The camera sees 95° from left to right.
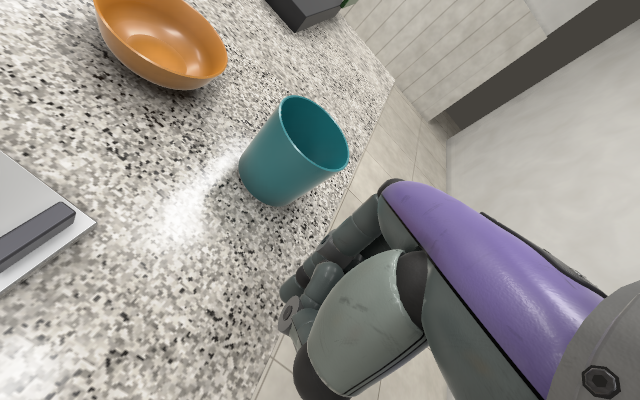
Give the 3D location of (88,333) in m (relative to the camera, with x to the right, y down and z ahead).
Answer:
(-0.144, 0.083, 0.183)

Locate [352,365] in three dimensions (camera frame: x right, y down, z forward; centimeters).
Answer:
(0.9, 4.7, 8.3)

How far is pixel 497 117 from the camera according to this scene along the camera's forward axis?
3.69 meters

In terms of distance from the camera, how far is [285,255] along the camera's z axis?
31.1 cm

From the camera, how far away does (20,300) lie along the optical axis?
0.558 feet

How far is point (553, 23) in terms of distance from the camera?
10.274ft

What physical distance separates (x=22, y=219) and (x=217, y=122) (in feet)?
0.64

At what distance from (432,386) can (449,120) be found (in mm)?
4472

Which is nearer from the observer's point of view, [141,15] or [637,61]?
[141,15]

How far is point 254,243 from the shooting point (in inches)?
11.50

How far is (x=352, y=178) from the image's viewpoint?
7.067 ft

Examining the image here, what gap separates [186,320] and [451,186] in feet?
11.50

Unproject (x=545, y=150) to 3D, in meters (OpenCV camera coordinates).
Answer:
(2.016, -0.442, 2.618)

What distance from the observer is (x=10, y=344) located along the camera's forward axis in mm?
160

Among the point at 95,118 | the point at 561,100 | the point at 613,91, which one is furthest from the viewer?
the point at 561,100

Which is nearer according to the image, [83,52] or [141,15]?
[83,52]

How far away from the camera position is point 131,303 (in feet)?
0.67

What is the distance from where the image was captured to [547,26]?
10.370ft

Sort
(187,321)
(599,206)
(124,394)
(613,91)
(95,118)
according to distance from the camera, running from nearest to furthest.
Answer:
1. (124,394)
2. (187,321)
3. (95,118)
4. (599,206)
5. (613,91)

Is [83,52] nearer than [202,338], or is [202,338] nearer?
[202,338]

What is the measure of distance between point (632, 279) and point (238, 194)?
6.813 ft

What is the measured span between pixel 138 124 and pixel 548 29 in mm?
4310

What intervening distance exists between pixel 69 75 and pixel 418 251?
12.36 inches
